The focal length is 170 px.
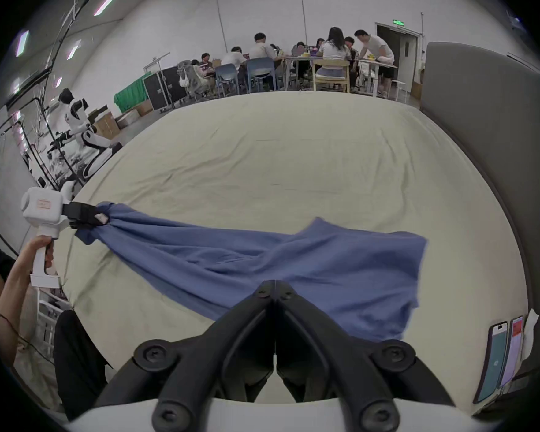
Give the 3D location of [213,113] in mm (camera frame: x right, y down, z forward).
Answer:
(-313, -558, 822)

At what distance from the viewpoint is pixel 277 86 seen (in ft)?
8.18

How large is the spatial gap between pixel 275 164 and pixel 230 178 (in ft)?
0.37

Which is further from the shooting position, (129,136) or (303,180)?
(129,136)

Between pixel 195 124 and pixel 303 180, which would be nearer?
pixel 303 180

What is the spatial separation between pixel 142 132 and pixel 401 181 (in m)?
1.53

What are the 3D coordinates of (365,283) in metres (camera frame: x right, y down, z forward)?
(0.129, 0.093, 0.202)

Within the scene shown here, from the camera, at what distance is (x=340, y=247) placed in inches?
9.05

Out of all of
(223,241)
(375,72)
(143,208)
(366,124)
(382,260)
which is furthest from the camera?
(375,72)

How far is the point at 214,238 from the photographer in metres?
0.28

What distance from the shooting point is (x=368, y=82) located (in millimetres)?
2451

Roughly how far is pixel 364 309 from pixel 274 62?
3.26m

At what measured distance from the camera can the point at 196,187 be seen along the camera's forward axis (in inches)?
15.77

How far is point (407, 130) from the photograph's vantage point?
1.607 feet

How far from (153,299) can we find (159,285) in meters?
0.03

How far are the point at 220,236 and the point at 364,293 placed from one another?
0.23m

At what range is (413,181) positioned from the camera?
1.044 feet

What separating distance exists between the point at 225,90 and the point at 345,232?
168.40 inches

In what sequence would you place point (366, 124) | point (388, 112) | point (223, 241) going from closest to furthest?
point (223, 241) → point (366, 124) → point (388, 112)

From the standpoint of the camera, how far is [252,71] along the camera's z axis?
2232 millimetres

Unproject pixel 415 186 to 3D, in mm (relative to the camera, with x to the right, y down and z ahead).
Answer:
(337, -67, 308)

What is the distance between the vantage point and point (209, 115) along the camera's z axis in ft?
2.68

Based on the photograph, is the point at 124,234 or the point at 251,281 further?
the point at 124,234
